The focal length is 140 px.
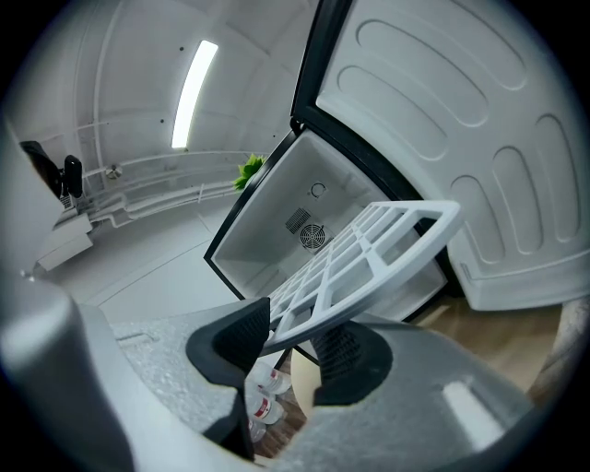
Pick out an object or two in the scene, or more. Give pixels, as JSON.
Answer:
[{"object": "round fan grille", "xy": [312, 237]}]

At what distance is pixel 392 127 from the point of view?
0.393 feet

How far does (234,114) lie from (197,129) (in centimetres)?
87.7

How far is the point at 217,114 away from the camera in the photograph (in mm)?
2072

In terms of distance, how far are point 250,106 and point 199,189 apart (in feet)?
7.225

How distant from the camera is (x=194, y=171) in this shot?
95.06 inches

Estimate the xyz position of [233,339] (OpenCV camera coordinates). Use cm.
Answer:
(-3.3, 6.0, 6.3)

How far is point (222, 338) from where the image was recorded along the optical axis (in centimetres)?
5.5

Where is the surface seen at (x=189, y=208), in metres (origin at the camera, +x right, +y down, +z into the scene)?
(-2.039, -0.473, 2.356)

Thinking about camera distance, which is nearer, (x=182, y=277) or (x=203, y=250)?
(x=182, y=277)

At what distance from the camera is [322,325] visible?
0.234ft

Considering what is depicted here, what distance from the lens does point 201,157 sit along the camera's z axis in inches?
96.49

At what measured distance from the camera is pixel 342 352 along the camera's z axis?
0.066m

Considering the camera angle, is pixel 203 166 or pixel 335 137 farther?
pixel 203 166

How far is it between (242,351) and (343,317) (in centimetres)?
6.7

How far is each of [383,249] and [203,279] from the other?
2.330 meters

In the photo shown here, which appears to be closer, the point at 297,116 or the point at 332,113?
the point at 332,113

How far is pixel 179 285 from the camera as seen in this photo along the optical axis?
154.7 cm
